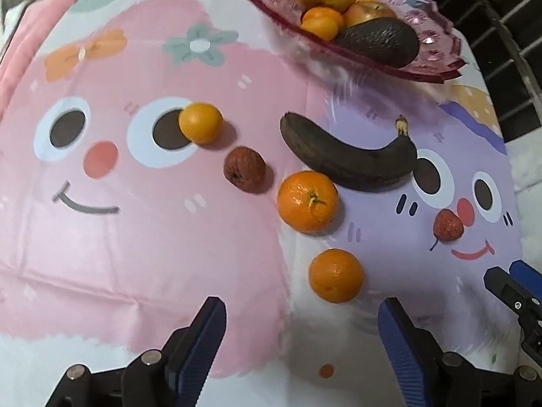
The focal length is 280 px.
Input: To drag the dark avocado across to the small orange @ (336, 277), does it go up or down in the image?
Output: down
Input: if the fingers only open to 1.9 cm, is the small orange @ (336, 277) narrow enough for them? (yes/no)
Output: no
